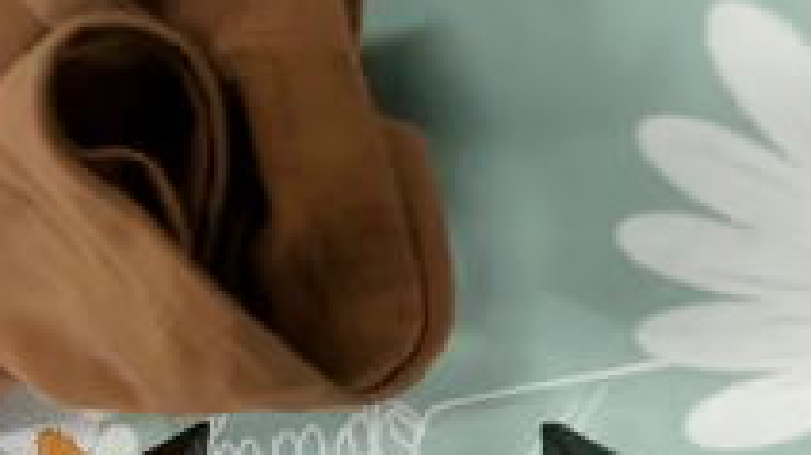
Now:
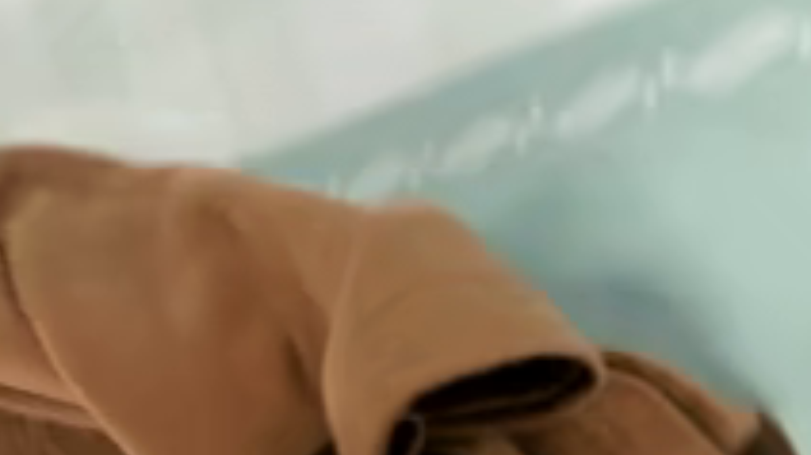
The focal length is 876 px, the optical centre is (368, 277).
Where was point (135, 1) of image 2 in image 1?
out of view
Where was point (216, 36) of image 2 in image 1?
out of view
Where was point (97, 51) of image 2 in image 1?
out of view
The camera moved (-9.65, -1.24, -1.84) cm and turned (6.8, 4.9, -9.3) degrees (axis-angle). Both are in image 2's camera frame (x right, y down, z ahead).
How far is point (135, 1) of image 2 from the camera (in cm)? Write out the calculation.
Same point in image 1: out of view, so can't triangulate
Depth: about 31.1 cm
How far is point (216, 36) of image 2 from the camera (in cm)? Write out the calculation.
Same point in image 1: out of view, so can't triangulate
Depth: about 29.5 cm
